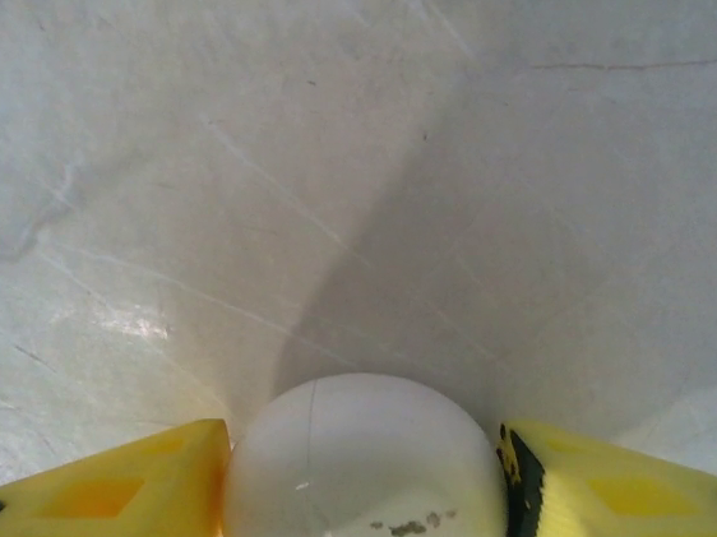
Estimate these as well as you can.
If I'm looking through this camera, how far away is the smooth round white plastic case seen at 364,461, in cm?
7.7 cm.
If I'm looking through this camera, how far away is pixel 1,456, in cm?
10.3 cm.
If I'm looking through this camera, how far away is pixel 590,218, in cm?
7.9 cm.
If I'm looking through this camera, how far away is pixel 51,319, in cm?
9.0 cm.
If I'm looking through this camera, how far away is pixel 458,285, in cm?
8.4 cm.
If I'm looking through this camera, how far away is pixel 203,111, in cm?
7.5 cm.
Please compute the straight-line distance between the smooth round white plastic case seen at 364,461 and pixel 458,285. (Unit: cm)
3.2 cm.
